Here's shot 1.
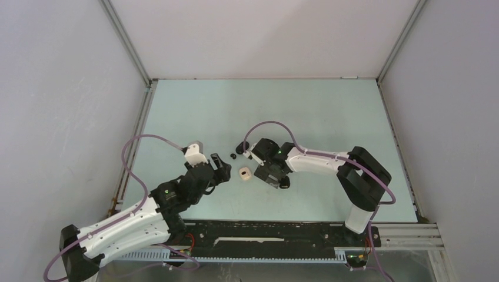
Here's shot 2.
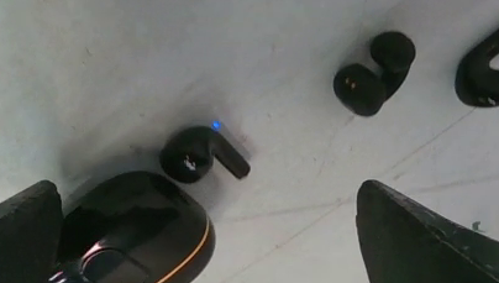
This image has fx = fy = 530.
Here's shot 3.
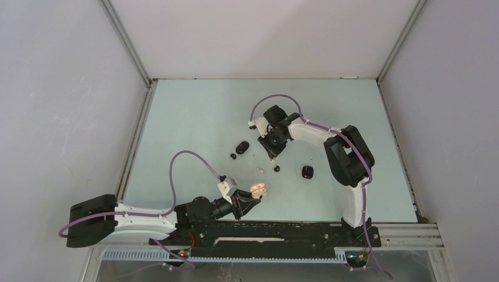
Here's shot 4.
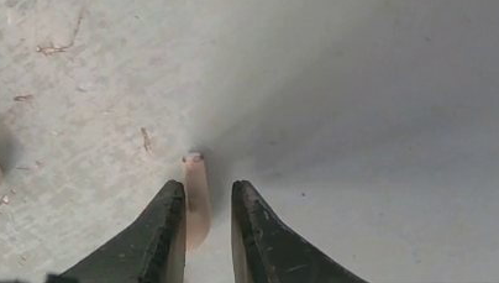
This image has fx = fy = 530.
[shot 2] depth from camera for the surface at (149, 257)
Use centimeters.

about 15.2 cm

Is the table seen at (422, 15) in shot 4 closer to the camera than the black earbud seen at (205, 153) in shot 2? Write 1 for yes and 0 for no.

1

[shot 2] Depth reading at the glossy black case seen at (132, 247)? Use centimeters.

about 14.9 cm

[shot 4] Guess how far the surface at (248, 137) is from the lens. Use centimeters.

about 14.9 cm

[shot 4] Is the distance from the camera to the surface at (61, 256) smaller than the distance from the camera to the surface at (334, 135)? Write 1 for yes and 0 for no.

0

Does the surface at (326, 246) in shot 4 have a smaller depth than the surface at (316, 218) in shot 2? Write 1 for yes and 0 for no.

1

